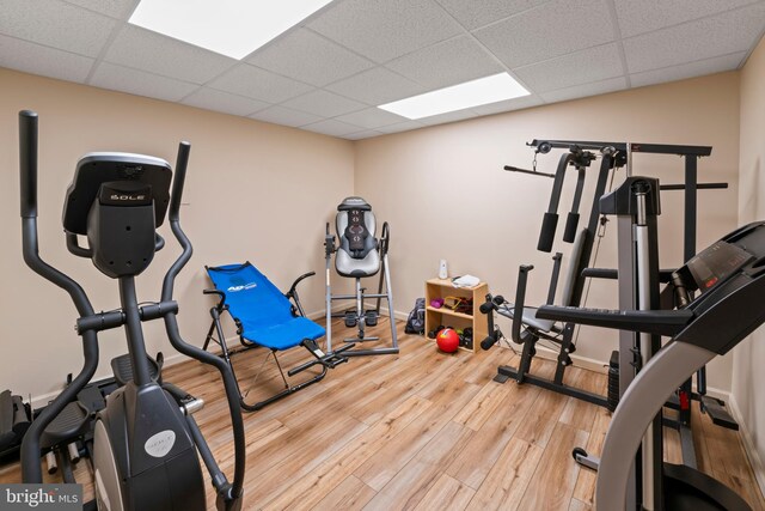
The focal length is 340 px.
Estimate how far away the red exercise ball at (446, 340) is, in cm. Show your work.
Endpoints: (448, 327), (448, 353)
Actual span ≈ 25.2 cm
Apparent span = 353 − 327 = 26 px
Depth = focal length × actual span ÷ apparent span = 340 × 25.2 ÷ 26 = 329.5 cm
